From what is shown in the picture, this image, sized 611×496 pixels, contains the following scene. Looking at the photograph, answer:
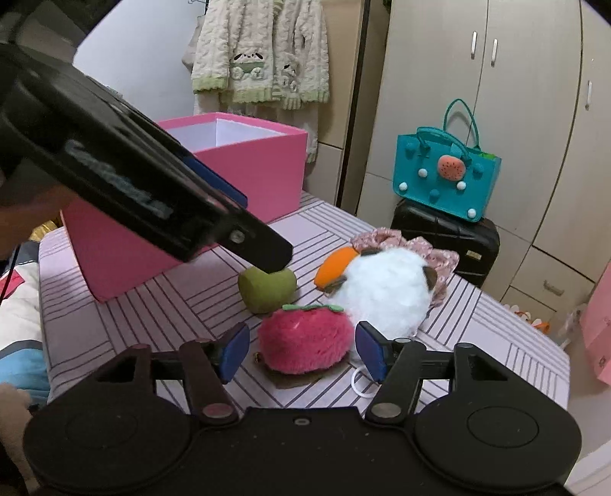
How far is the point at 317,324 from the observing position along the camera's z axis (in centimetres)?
16.6

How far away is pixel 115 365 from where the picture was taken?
0.07m

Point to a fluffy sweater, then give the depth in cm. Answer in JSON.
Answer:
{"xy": [264, 53], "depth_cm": 80.1}

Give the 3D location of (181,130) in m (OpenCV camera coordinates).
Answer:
(-0.187, -0.212, 0.386)

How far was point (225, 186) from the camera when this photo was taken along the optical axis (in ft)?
0.56

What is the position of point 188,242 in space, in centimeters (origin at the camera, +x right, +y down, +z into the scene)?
(-3.1, -0.6, 7.5)

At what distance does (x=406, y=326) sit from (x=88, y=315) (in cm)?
25.9

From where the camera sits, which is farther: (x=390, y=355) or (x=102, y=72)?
(x=102, y=72)

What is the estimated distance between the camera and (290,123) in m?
1.15

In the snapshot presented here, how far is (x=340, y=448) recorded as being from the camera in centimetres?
4.5

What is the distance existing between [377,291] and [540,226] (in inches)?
37.75

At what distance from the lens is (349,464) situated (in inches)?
1.61

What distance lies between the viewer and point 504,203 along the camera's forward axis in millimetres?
777

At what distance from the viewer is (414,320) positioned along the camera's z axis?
17.8 cm

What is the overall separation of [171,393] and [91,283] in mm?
121

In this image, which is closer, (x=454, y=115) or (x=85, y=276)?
(x=85, y=276)

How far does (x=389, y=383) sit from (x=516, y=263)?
3.559 ft

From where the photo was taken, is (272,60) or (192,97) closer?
(272,60)
